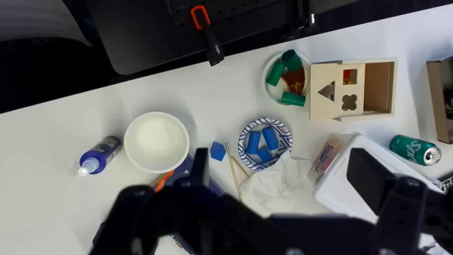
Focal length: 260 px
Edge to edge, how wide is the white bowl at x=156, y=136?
15.6 cm

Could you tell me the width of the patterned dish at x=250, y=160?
15.0 cm

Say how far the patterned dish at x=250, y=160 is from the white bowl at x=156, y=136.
26.4 cm

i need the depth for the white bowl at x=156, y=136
68.2 cm

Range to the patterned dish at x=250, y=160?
72.8 cm

